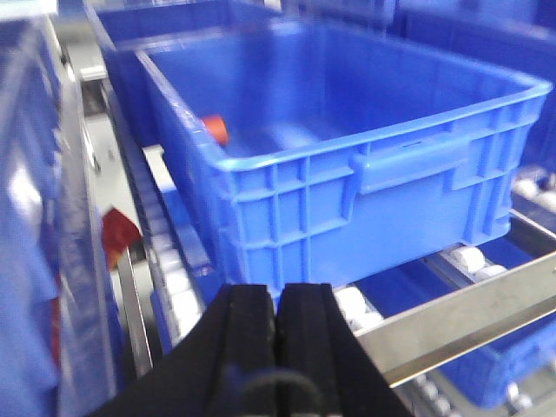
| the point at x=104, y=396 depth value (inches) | 12.1 |
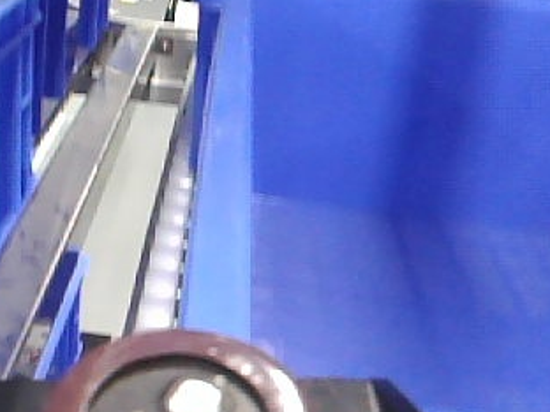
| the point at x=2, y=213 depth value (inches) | 21.6 |
